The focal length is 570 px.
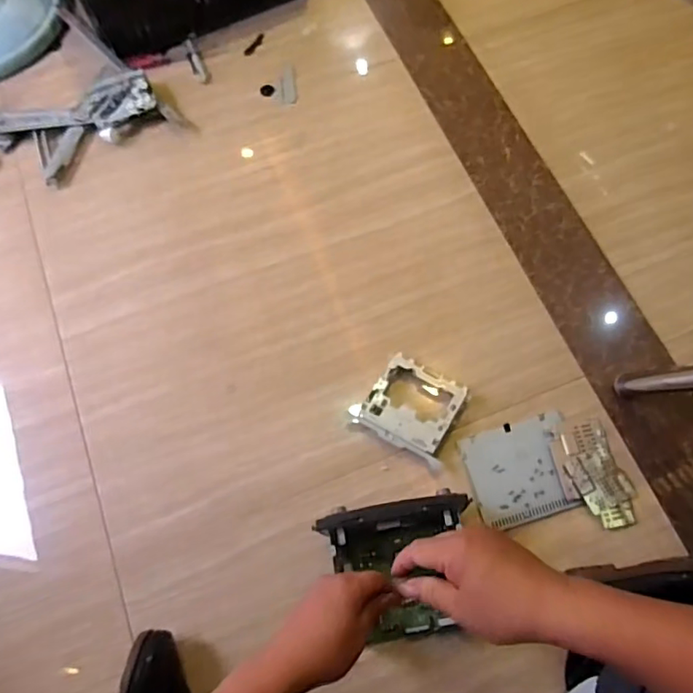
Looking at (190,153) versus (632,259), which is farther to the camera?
(190,153)

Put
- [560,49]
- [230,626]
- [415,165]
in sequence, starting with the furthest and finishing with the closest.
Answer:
[560,49] > [415,165] > [230,626]

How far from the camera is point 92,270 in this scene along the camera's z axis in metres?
1.133

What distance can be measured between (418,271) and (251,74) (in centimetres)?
60.9

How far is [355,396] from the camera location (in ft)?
3.136

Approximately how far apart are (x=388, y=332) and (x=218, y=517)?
41.6 cm

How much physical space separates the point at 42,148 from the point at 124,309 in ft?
1.459

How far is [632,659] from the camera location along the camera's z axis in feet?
1.058

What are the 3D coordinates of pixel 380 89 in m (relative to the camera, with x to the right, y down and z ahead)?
(0.082, -0.530, 1.268)

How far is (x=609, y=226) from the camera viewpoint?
1.050 meters

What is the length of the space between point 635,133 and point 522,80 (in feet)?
0.935

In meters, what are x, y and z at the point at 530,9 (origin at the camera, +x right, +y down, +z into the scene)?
(0.441, -0.781, 1.396)

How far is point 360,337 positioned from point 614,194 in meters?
0.560

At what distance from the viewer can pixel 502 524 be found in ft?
2.746

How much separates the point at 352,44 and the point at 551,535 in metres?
1.111

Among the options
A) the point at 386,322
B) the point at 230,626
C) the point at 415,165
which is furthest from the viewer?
the point at 415,165

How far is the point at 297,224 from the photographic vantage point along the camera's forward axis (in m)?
1.130

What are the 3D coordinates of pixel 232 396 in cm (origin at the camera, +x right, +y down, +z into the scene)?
(-19.0, 9.3, 99.9)

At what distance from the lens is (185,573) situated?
33.61 inches

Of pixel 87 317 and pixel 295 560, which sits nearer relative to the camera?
pixel 295 560

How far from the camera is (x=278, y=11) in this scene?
4.736ft

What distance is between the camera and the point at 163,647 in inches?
30.18
